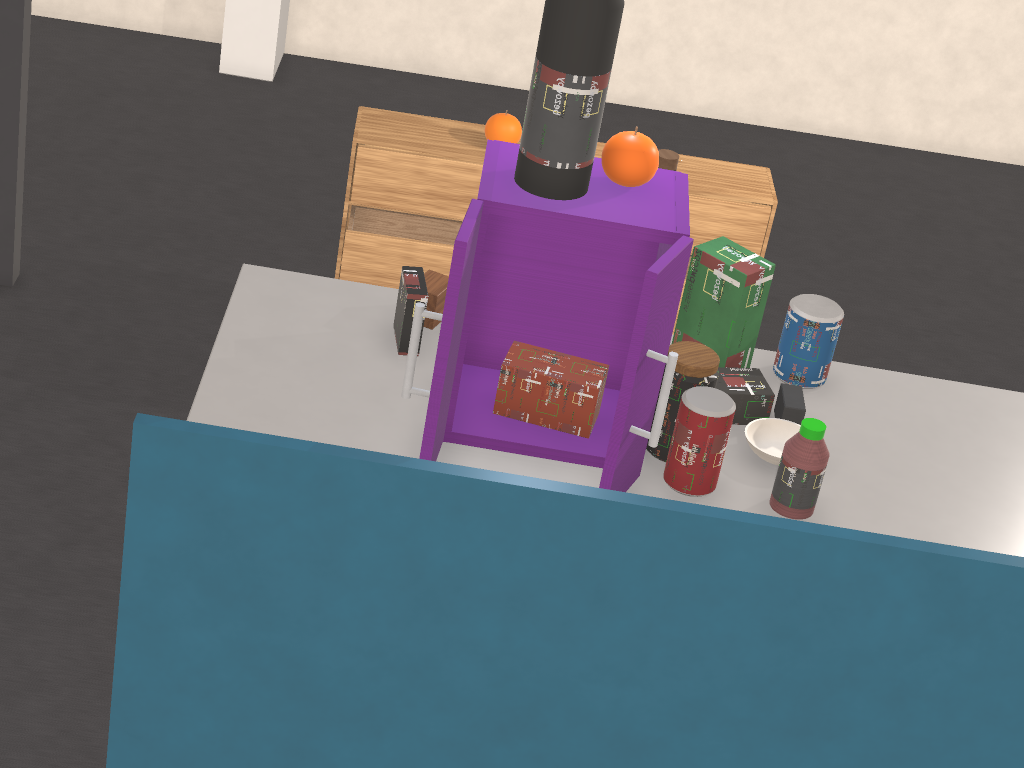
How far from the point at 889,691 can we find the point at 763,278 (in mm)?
650

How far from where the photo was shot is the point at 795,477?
97.97 inches

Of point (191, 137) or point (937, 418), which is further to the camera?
point (191, 137)

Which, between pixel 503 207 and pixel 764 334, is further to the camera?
pixel 764 334

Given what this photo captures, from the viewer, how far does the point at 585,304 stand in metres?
2.624

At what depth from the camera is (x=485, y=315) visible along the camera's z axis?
103.94 inches

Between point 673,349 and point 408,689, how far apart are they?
1.818ft

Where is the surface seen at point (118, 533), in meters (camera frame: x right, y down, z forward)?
(-0.721, 0.274, 3.809)

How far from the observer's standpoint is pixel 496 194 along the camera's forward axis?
7.847 feet

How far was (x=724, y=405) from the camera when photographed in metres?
2.479

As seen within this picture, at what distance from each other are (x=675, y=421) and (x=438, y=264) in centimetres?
141.3

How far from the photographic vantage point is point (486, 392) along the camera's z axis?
262.6cm

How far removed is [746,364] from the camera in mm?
2759

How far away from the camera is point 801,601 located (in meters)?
2.188

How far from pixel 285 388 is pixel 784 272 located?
278.2cm

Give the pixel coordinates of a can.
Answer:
(808,341)

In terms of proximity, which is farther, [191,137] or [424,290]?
[191,137]

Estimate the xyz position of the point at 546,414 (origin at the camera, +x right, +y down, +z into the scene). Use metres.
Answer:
(0.043, 0.038, 2.566)
